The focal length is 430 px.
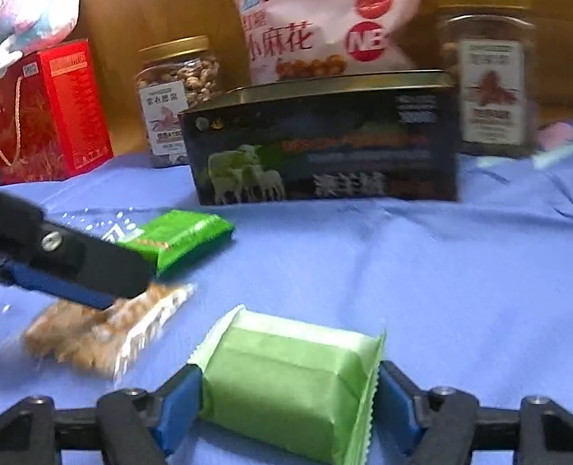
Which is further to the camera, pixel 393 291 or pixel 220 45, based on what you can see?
pixel 220 45

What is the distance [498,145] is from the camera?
0.364 meters

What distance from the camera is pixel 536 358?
145mm

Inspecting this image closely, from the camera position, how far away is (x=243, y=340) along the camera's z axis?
0.143 meters

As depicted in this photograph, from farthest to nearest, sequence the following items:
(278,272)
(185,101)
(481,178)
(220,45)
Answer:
1. (220,45)
2. (185,101)
3. (481,178)
4. (278,272)

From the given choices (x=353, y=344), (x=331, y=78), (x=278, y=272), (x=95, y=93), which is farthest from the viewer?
(x=95, y=93)

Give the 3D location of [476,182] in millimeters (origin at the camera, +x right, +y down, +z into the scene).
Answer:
(142, -40, 301)

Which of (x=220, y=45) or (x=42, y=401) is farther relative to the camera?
(x=220, y=45)

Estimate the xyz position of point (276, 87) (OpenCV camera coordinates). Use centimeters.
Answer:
(-0.9, -14.2, 40.4)

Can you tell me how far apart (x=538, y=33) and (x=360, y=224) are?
0.335 meters

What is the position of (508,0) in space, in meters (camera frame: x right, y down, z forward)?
(0.197, -0.213, 0.309)

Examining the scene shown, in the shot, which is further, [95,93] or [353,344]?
[95,93]

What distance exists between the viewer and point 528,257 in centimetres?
20.6

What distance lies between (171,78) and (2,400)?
0.407m

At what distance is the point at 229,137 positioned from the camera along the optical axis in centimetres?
31.3

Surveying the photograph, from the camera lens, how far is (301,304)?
0.207m

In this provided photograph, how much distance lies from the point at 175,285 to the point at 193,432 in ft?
0.359

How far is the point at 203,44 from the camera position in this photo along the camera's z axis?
1.593 ft

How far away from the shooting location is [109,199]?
0.419m

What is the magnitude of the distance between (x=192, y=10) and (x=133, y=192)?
0.276 meters

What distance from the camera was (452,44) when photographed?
13.71 inches

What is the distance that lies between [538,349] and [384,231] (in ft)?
0.390

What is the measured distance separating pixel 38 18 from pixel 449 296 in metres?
0.597
